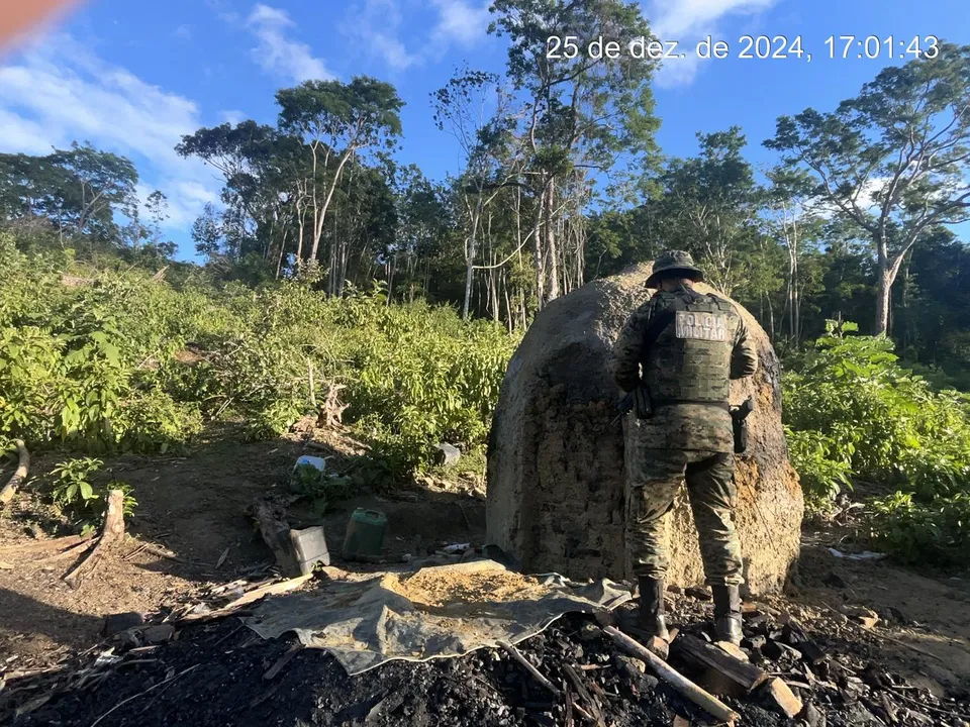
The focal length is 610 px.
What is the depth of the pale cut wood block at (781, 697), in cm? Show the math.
Edges: (767, 679), (798, 714)
Physical span ≈ 18.9 cm
Span in pixels = √((798 - 767)² + (714 - 679)²) = 47 px
Depth = focal length · physical span / span in pixels = 610 · 18.9 / 47 = 245.3 cm
